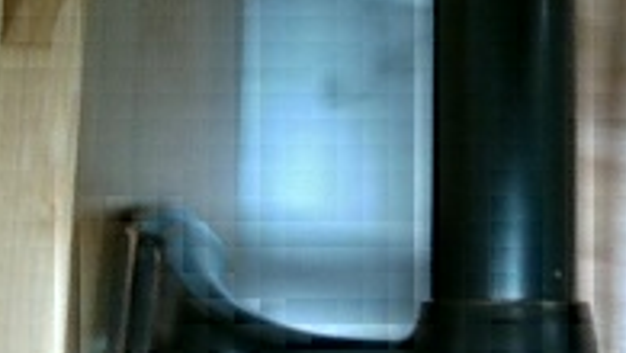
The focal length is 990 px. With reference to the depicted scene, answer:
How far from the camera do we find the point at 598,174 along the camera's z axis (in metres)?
0.20

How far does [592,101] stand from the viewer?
0.20m

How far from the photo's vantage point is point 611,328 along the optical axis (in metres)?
0.20

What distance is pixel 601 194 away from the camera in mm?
202
